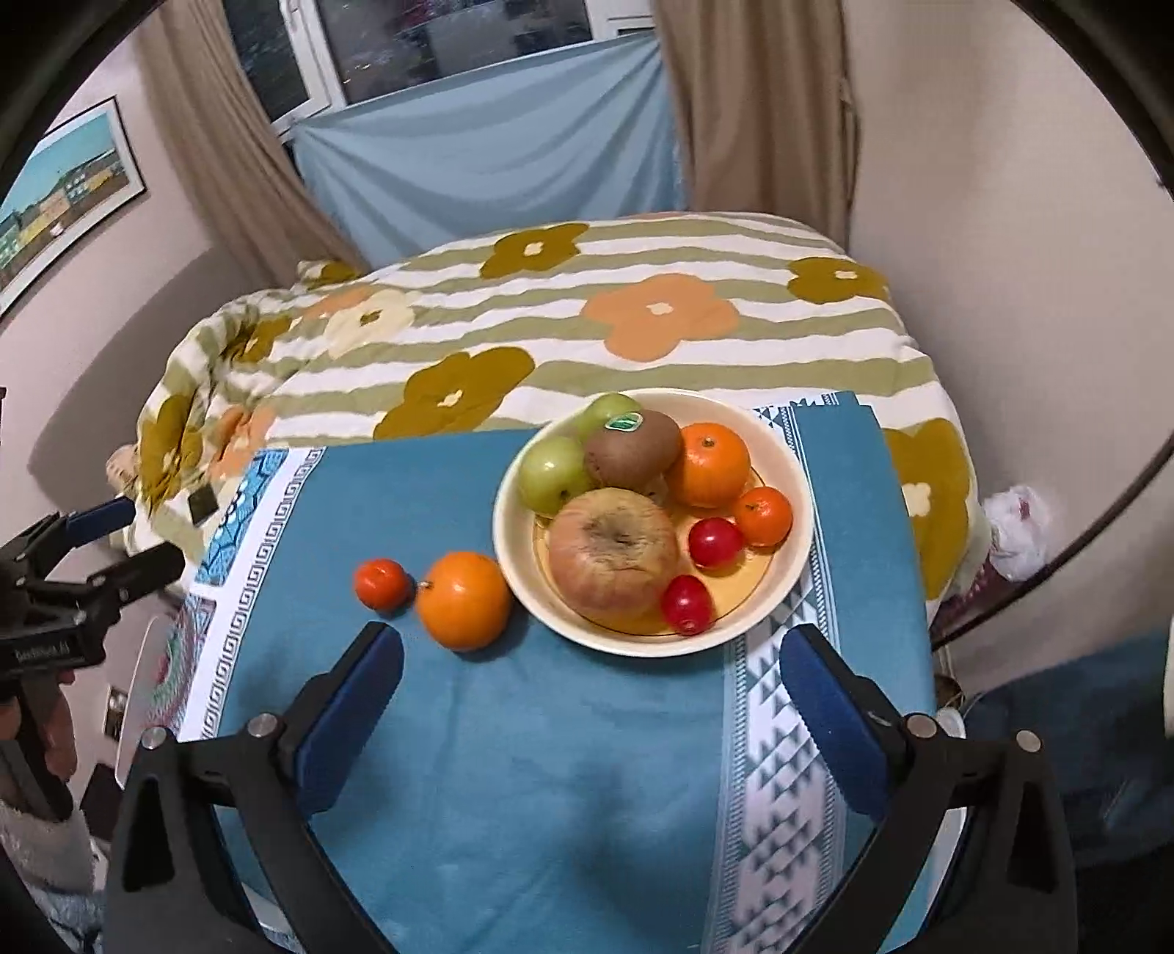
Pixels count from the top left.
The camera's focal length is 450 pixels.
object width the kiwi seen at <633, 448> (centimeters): 6
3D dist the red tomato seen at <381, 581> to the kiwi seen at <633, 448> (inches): 7
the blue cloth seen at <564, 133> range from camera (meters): 1.07
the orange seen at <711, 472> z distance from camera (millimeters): 268
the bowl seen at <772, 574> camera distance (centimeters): 25
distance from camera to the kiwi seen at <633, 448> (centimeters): 24
